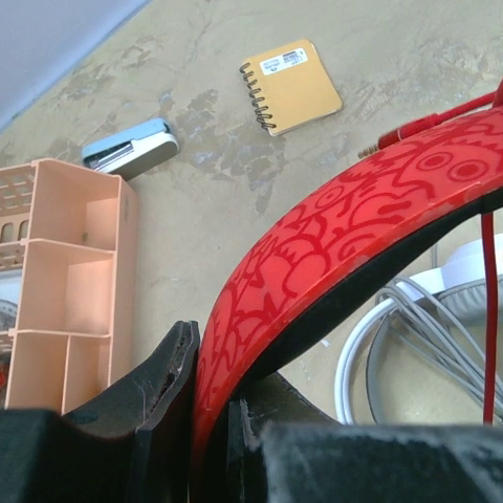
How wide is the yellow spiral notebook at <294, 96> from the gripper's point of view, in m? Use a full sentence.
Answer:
The physical width of the yellow spiral notebook at <294, 96> comes out to 0.086 m.
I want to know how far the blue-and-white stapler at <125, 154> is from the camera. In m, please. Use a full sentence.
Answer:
In camera coordinates, the blue-and-white stapler at <125, 154> has a depth of 0.484 m.
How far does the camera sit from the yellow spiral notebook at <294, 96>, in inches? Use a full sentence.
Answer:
Relative to the camera, the yellow spiral notebook at <294, 96> sits at a depth of 18.8 in.
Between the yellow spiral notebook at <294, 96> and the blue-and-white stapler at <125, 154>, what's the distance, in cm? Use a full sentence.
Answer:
Between the yellow spiral notebook at <294, 96> and the blue-and-white stapler at <125, 154>, the distance is 19.2 cm.
